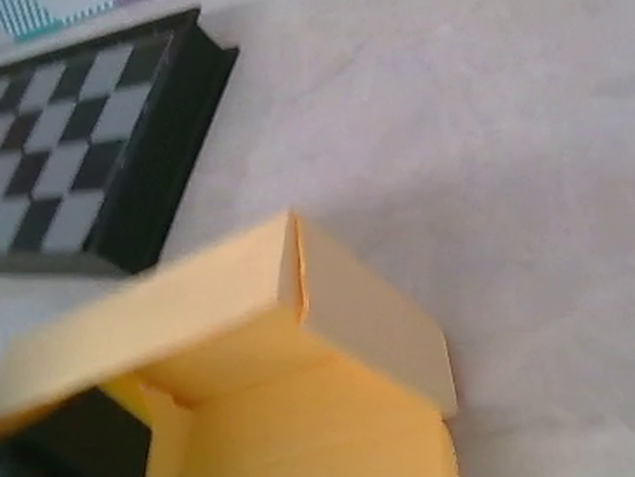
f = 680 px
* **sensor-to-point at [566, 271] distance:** 27.2 centimetres
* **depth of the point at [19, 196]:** 48.0 centimetres
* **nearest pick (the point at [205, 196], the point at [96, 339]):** the point at [96, 339]
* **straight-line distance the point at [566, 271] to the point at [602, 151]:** 5.8 centimetres
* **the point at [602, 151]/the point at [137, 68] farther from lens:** the point at [137, 68]
